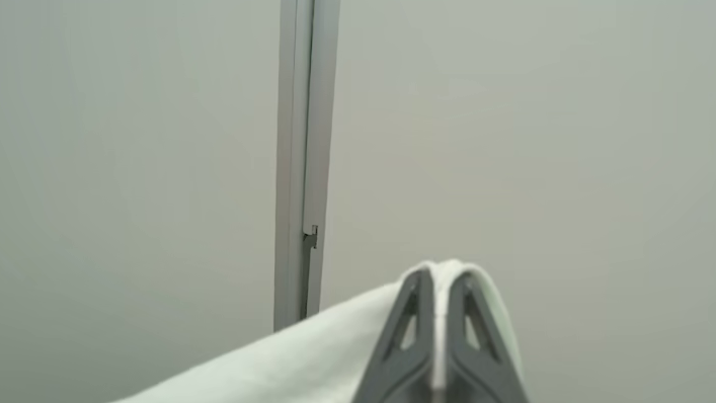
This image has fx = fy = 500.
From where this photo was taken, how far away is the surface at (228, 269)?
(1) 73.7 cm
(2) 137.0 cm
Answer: (1) 73.7 cm
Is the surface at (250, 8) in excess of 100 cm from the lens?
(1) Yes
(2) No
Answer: (2) No
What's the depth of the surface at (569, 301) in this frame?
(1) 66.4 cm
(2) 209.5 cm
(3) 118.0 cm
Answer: (1) 66.4 cm
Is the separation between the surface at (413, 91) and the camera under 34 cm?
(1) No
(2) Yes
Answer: (1) No
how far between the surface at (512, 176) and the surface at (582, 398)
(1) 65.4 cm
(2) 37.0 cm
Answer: (2) 37.0 cm
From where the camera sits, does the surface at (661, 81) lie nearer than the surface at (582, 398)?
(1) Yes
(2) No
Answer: (1) Yes
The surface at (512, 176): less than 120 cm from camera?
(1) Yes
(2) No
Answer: (1) Yes
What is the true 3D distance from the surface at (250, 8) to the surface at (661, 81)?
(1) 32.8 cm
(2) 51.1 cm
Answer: (2) 51.1 cm
